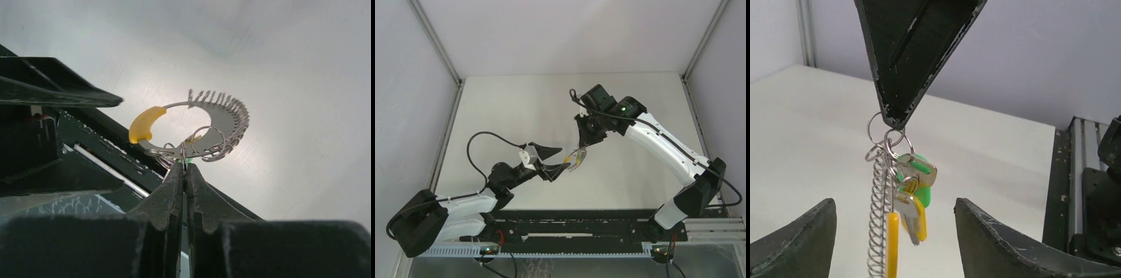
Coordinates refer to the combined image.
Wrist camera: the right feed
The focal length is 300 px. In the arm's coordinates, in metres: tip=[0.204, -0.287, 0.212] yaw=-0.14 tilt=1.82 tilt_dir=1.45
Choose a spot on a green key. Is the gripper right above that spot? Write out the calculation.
Green key: pixel (924, 196)
Going straight down, the gripper lands at: (893, 230)
Offset right in the picture ≈ 0.017 m
Offset up in the picture ≈ 0.022 m
Picture right, in the arm's axes = (cos(yaw), sin(yaw)) = (cos(-0.14), sin(-0.14)) = (0.990, -0.140)
Picture up, in the arm's axes = (-sin(yaw), cos(yaw)) = (0.140, 0.990)
Move = offset right × picture right + offset up × picture up = 0.017 × (0.990, -0.140) + 0.022 × (0.140, 0.990) = (0.020, 0.019) m
Goal = tip + move = (0.204, -0.287) + (0.020, 0.019) = (0.224, -0.268) m
Distance to move = √(0.020² + 0.019²) = 0.028 m
Lined up (within 0.02 m)? 0.028 ≥ 0.02, so no
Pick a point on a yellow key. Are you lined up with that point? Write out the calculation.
Yellow key: pixel (919, 215)
Going straight down, the gripper lands at: (893, 230)
Offset right in the picture ≈ 0.014 m
Offset up in the picture ≈ 0.013 m
Picture right, in the arm's axes = (cos(yaw), sin(yaw)) = (cos(-0.14), sin(-0.14)) = (0.990, -0.140)
Picture up, in the arm's axes = (-sin(yaw), cos(yaw)) = (0.140, 0.990)
Move = offset right × picture right + offset up × picture up = 0.014 × (0.990, -0.140) + 0.013 × (0.140, 0.990) = (0.016, 0.011) m
Goal = tip + move = (0.204, -0.287) + (0.016, 0.011) = (0.220, -0.276) m
Distance to move = √(0.016² + 0.011²) = 0.019 m
Lined up (within 0.02 m)? 0.019 < 0.02, so yes
